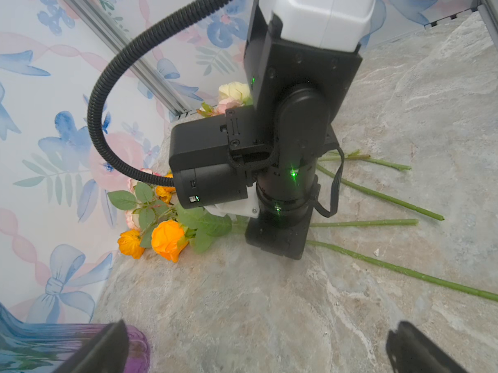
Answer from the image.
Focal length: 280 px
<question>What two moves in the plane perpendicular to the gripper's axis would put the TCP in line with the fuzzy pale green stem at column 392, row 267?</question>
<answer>Right: 15.7 cm, then down: 14.0 cm.</answer>
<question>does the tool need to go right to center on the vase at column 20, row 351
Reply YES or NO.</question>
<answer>NO.</answer>
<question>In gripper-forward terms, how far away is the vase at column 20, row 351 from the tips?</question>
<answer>13.1 cm.</answer>
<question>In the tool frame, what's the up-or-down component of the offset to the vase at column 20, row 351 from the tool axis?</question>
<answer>Down: 20.3 cm.</answer>
